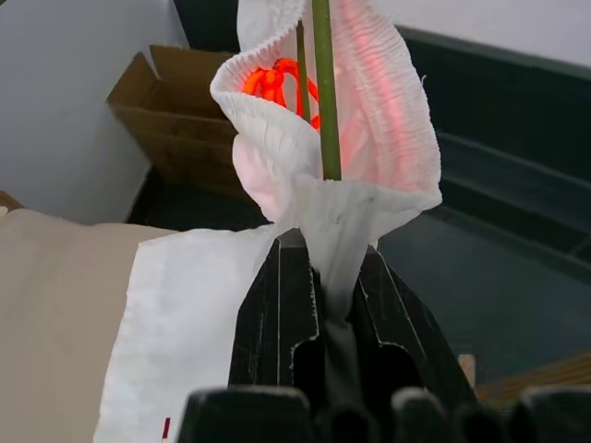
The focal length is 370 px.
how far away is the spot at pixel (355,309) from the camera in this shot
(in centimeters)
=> 6.6 cm.
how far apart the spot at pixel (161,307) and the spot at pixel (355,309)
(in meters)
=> 0.320 m.
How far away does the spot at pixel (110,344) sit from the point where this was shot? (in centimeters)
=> 33.4 cm.
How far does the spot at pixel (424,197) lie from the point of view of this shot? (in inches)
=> 3.2 in.
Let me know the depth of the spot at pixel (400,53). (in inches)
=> 4.8 in.
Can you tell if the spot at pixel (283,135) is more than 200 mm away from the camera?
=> No.
